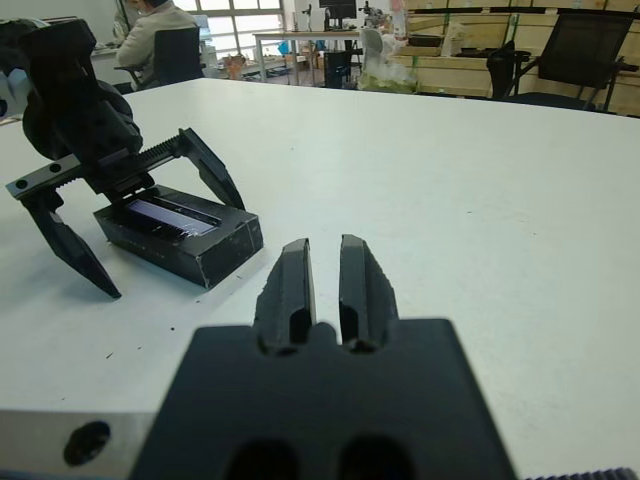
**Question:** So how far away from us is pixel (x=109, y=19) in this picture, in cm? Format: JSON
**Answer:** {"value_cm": 242.8}

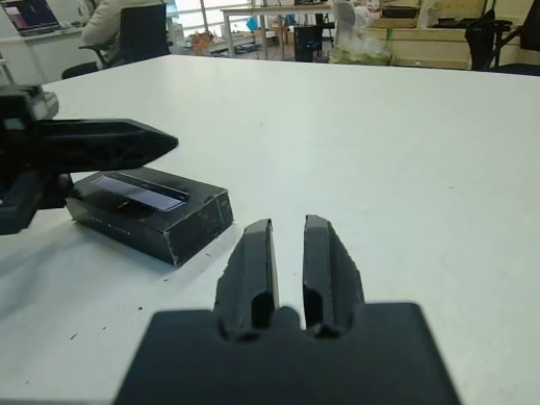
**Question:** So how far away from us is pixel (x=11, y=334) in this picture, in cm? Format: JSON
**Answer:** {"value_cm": 15.6}

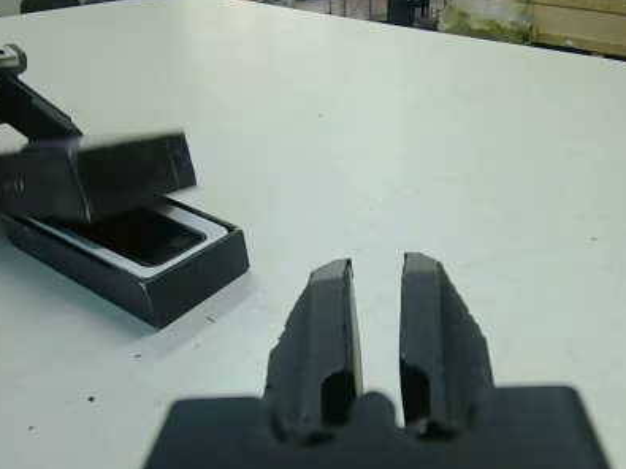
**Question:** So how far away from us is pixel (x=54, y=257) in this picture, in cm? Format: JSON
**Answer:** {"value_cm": 22.3}

